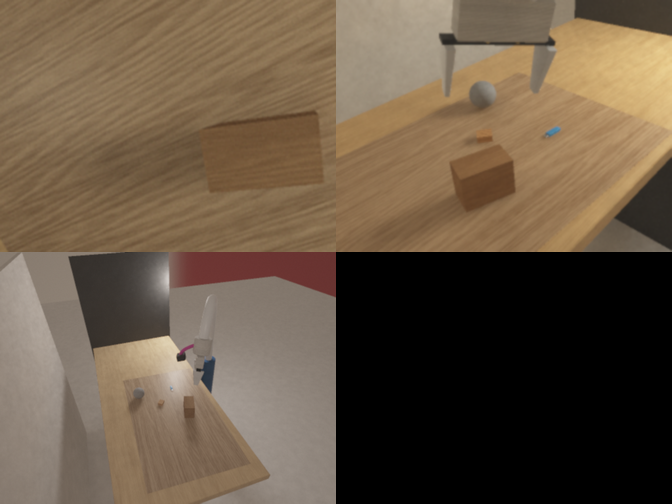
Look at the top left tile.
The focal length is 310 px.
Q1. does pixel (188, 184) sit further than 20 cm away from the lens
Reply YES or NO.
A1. YES

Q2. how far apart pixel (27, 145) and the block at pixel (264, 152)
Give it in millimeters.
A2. Straight line: 255 mm.

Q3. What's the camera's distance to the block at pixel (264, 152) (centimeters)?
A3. About 19.9 cm from the camera.

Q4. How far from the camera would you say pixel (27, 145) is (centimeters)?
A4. Somewhere near 36.1 cm.

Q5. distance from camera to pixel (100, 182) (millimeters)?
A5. 331 mm from the camera.

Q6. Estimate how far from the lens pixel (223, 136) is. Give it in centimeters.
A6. Looks like 21.0 cm.

